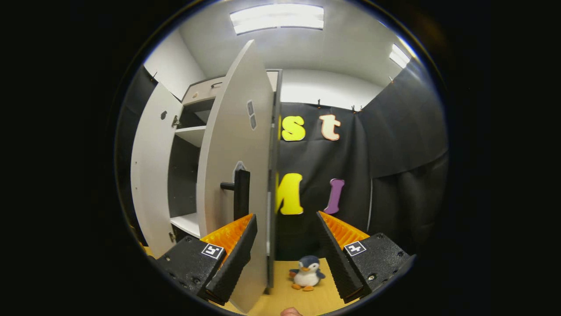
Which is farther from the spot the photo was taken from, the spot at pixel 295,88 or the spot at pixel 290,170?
The spot at pixel 295,88
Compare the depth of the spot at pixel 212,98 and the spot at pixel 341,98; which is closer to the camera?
The spot at pixel 212,98
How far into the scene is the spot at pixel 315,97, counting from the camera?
106.7 centimeters
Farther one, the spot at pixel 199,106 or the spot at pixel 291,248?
The spot at pixel 291,248
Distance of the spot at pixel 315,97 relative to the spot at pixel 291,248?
148.5 centimeters
